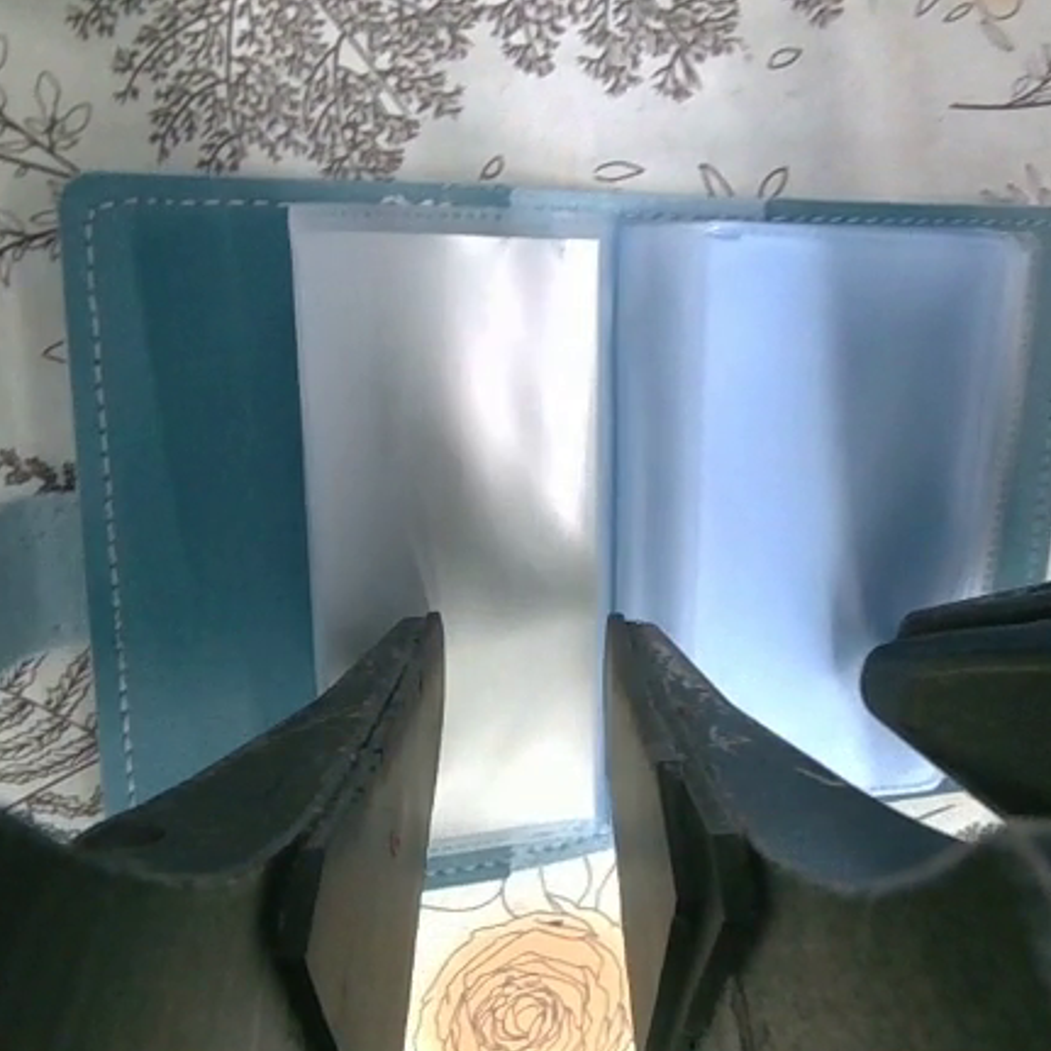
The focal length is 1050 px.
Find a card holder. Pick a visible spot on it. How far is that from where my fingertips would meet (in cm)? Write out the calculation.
Where the fingertips would meet: at (528, 646), depth ~ 14.9 cm
Card holder: at (527, 410), depth ~ 15.4 cm
Ahead = object depth - fingertip depth = 15.4 - 14.9 = 0.5 cm
Right of the fingertips ~ 0.0 cm
Down from the fingertips ~ -3.4 cm
Straight-line distance = sqrt(ahead**2 + right**2 + down**2) = sqrt(0.5**2 + 0.0**2 + (-3.4)**2) = 3.4 cm
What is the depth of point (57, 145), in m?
0.137
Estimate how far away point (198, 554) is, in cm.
14.8
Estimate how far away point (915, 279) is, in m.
0.166
